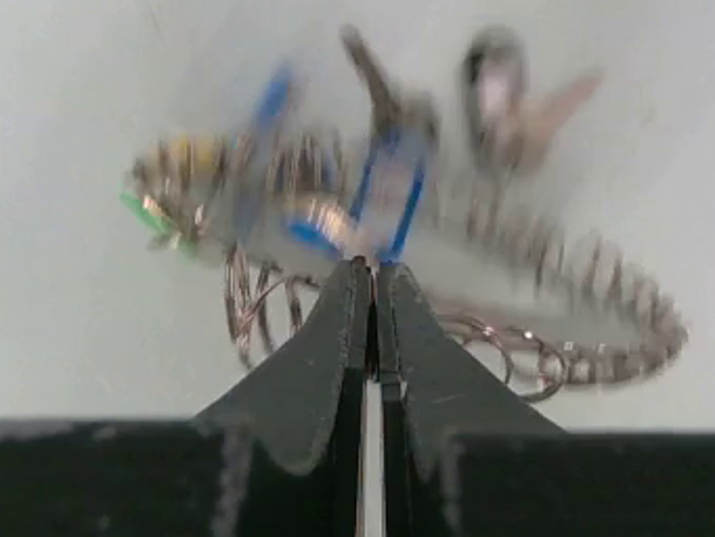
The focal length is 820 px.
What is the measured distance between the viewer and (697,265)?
12.55 inches

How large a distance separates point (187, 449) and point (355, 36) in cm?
29.5

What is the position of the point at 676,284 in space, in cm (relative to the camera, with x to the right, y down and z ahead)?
(12.4, 0.6, 31.7)

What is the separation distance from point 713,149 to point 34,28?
10.60 inches

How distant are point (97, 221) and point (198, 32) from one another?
0.264ft

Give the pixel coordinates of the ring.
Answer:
[581, 309]

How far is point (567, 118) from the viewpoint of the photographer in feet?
1.044

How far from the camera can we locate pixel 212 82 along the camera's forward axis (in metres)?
0.308

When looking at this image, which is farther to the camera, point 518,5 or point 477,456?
point 518,5

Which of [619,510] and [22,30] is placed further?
[22,30]

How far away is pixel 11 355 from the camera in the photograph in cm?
29.5

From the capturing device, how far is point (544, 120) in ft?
1.041

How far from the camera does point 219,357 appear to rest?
0.301m

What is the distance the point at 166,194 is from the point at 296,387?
22.1 cm

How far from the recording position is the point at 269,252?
0.997 feet

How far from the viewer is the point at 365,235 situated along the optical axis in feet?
1.007

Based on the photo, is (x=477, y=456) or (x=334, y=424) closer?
(x=477, y=456)

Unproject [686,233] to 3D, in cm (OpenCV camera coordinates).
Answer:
(13.0, -1.4, 31.9)
